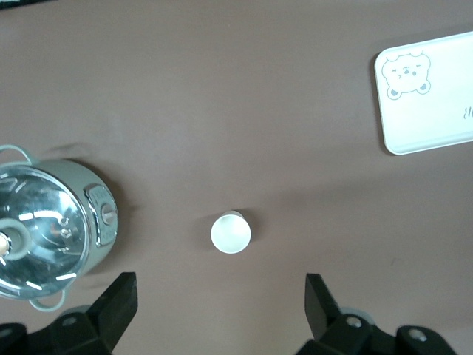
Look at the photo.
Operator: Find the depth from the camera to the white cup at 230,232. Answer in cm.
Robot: 55.2 centimetres.
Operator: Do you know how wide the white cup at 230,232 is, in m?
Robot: 0.076 metres, roughly.
